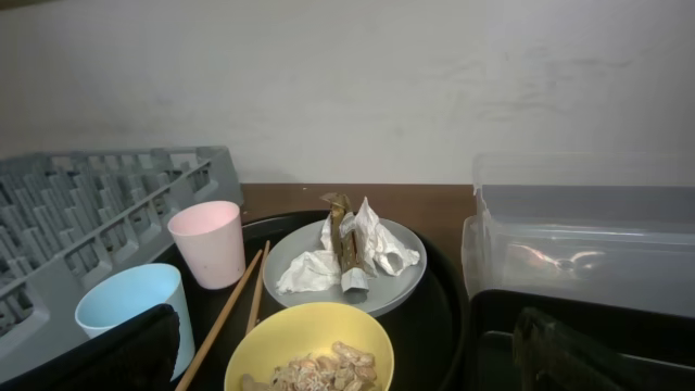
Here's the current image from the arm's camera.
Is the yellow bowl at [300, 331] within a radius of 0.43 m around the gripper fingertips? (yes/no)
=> Yes
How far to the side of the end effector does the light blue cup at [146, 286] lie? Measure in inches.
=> Left 7.1 in
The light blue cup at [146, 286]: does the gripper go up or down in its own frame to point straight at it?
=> Down
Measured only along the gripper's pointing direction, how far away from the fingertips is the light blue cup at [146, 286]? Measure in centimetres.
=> 17.9 cm
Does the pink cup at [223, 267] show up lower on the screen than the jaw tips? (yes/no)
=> No
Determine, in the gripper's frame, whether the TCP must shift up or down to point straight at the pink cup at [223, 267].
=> Down
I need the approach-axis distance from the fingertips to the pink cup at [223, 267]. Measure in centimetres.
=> 25.0 cm
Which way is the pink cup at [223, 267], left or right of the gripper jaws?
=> Left
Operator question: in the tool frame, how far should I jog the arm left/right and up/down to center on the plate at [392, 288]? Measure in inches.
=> Right 2.0 in; down 6.9 in
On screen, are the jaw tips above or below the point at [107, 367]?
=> Above
